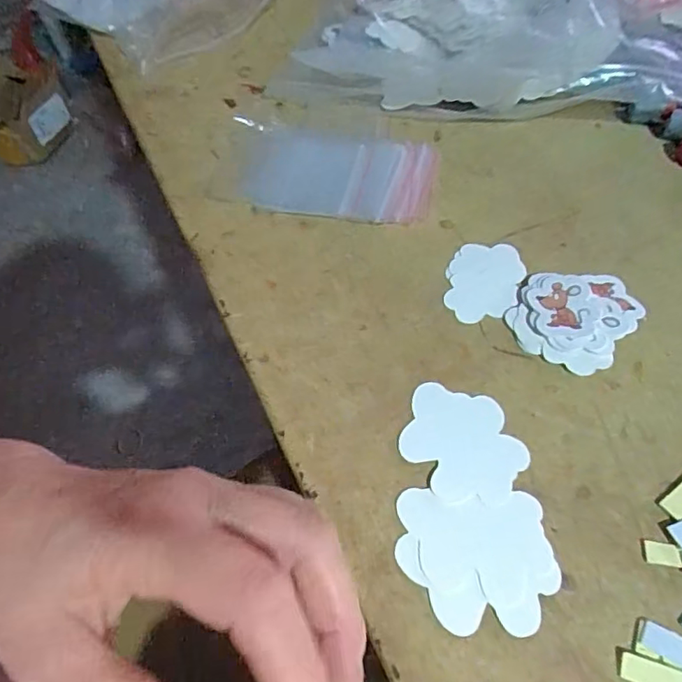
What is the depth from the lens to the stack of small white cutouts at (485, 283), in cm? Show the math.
Opposite edges: (445, 275), (526, 275)
Actual span across the view ~ 4.6 cm
Span in the image = 526 - 445 = 81 px
Focal length ~ 550 px
Depth = focal length * actual span / span in the image = 550 * 4.6 / 81 = 31.2 cm
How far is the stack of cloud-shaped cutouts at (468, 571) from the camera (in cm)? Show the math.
Opposite edges: (396, 562), (557, 562)
Actual span across the view ~ 6.7 cm
Span in the image = 557 - 396 = 161 px
Depth = focal length * actual span / span in the image = 550 * 6.7 / 161 = 22.9 cm
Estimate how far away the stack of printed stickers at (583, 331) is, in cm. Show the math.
Opposite edges: (503, 315), (645, 315)
Actual span across the view ~ 7.6 cm
Span in the image = 645 - 503 = 142 px
Depth = focal length * actual span / span in the image = 550 * 7.6 / 142 = 29.4 cm
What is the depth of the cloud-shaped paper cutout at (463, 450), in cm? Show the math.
Opposite edges: (398, 449), (528, 449)
Actual span across the view ~ 6.1 cm
Span in the image = 528 - 398 = 130 px
Depth = focal length * actual span / span in the image = 550 * 6.1 / 130 = 25.8 cm
